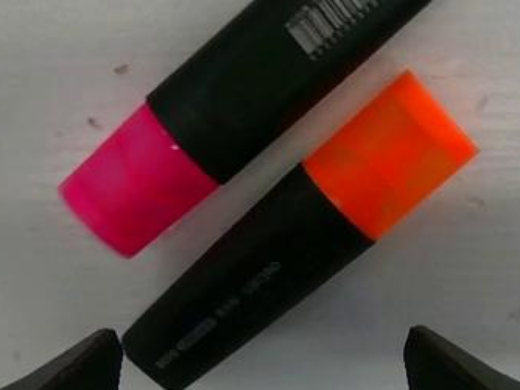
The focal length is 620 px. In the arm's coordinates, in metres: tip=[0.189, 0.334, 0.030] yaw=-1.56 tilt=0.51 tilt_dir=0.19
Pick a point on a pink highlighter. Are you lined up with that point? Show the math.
Pink highlighter: at (273, 63)
Spot straight below the gripper: (267, 317)
Error right in the image: about 0.002 m
Error up in the image: about 0.063 m
Image right, in the arm's axes = (cos(yaw), sin(yaw)) = (cos(-1.56), sin(-1.56)) = (0.011, -1.000)
Image up, in the arm's axes = (-sin(yaw), cos(yaw)) = (1.000, 0.011)
Move = error right * image right + error up * image up = 0.002 * (0.011, -1.000) + 0.063 * (1.000, 0.011) = (0.063, -0.001) m
New position = tip + move = (0.189, 0.334) + (0.063, -0.001) = (0.252, 0.333) m
Length of the move = sqrt(0.063^2 + (-0.001)^2) = 0.063 m
Lined up (within 0.02 m)? 0.063 >= 0.02, so no
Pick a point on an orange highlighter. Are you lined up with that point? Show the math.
Orange highlighter: at (288, 242)
Spot straight below the gripper: (267, 317)
Error right in the image: about 0.005 m
Error up in the image: about 0.021 m
Image right, in the arm's axes = (cos(yaw), sin(yaw)) = (cos(-1.56), sin(-1.56)) = (0.011, -1.000)
Image up, in the arm's axes = (-sin(yaw), cos(yaw)) = (1.000, 0.011)
Move = error right * image right + error up * image up = 0.005 * (0.011, -1.000) + 0.021 * (1.000, 0.011) = (0.021, -0.005) m
New position = tip + move = (0.189, 0.334) + (0.021, -0.005) = (0.210, 0.329) m
Length of the move = sqrt(0.021^2 + (-0.005)^2) = 0.022 m
Lined up (within 0.02 m)? 0.022 >= 0.02, so no
